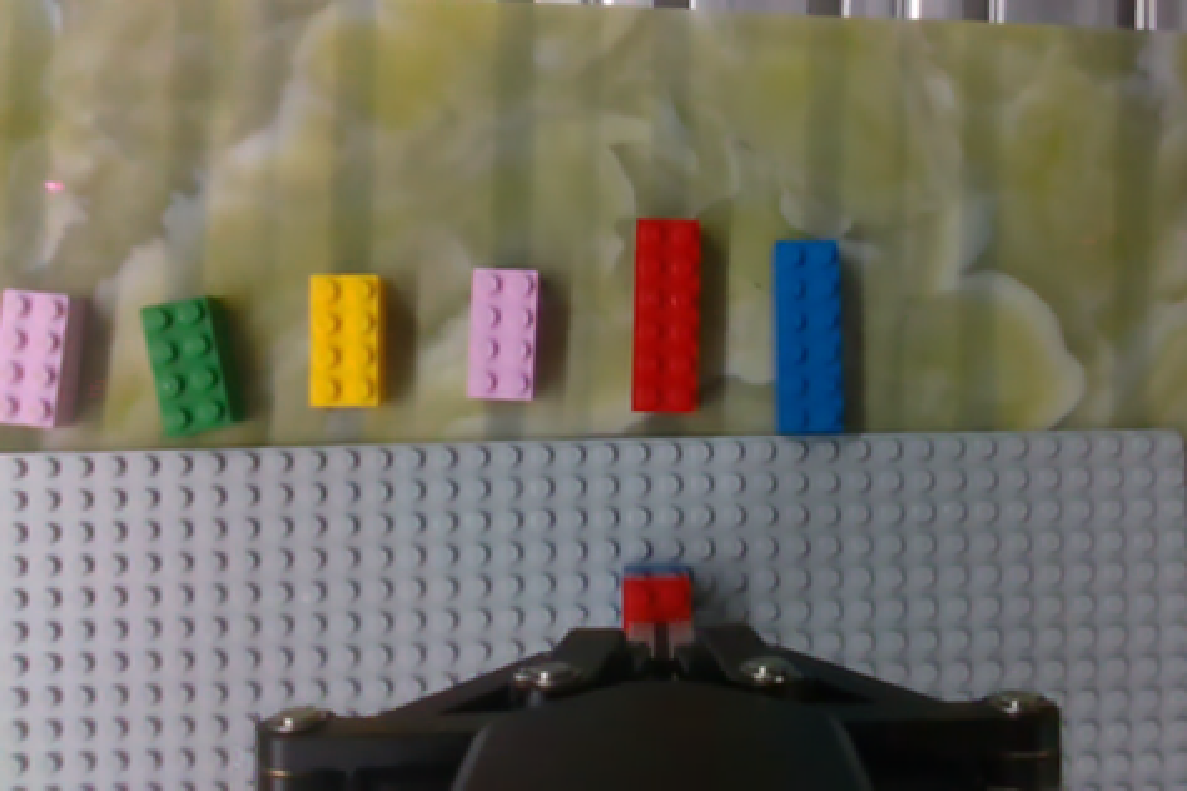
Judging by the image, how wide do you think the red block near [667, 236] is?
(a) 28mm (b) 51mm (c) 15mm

(c)

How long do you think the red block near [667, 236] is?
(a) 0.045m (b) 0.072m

(a)

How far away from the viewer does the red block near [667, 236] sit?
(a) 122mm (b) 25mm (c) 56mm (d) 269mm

(d)

